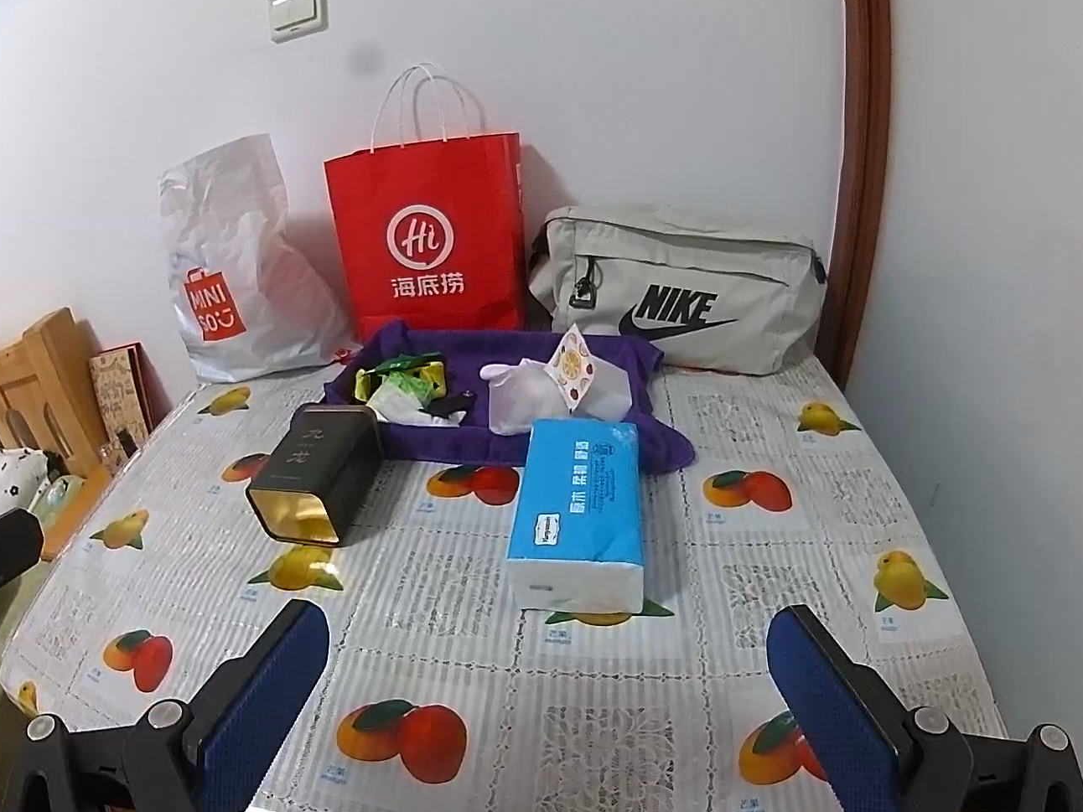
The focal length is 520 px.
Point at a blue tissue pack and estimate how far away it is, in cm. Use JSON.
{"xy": [581, 513], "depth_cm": 34.2}
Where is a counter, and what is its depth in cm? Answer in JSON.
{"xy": [623, 725], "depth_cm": 27.9}
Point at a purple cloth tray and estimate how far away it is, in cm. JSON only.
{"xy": [456, 432], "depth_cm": 46.1}
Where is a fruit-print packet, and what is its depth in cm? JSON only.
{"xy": [572, 370], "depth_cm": 48.3}
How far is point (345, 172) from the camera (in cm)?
52.5
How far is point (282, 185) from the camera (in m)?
0.521
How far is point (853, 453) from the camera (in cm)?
47.4
